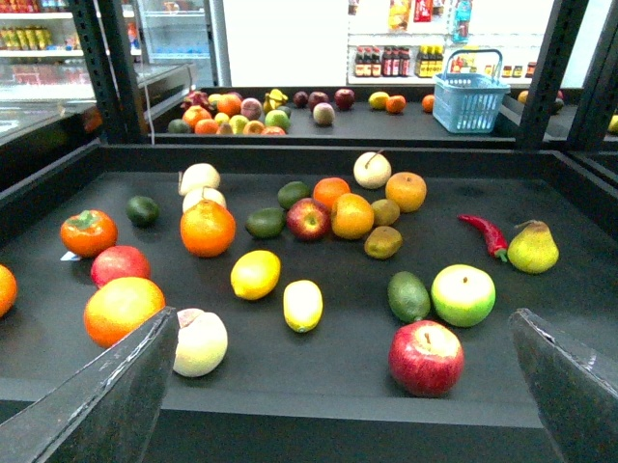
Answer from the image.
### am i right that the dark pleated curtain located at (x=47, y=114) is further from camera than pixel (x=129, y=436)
no dark pleated curtain in view

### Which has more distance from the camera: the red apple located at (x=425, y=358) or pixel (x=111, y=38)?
pixel (x=111, y=38)

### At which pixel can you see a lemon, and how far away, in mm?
(x=256, y=275), 579 mm

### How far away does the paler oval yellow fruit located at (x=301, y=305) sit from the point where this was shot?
roughly 531 mm

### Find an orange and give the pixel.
(x=208, y=229)

